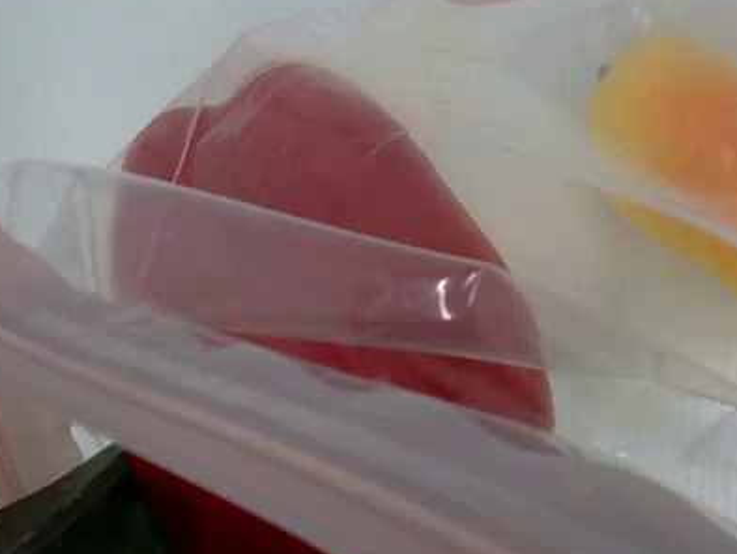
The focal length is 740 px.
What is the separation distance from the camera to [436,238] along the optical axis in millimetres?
123

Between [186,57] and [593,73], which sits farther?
[186,57]

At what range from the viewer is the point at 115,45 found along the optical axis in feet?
1.278

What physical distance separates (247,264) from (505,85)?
0.244 meters

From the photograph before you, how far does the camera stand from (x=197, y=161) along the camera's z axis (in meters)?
0.135

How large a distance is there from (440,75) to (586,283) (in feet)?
0.384

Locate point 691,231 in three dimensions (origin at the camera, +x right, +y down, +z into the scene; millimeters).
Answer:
(133, -18, 305)

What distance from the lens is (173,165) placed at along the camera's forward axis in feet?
0.445

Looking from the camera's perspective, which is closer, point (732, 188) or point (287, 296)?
point (287, 296)

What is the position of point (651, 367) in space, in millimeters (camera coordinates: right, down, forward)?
(120, 39, 309)

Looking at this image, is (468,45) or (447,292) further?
(468,45)

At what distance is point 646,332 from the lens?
312 millimetres

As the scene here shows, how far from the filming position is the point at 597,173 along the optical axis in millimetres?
320

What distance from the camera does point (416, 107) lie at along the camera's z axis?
35.1cm

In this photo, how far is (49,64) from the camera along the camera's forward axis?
39.8cm

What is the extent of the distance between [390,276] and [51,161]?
0.323 meters

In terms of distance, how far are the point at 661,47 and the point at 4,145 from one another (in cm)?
33.3

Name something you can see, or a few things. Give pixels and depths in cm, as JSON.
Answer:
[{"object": "red pepper", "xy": [326, 244], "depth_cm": 12.4}]
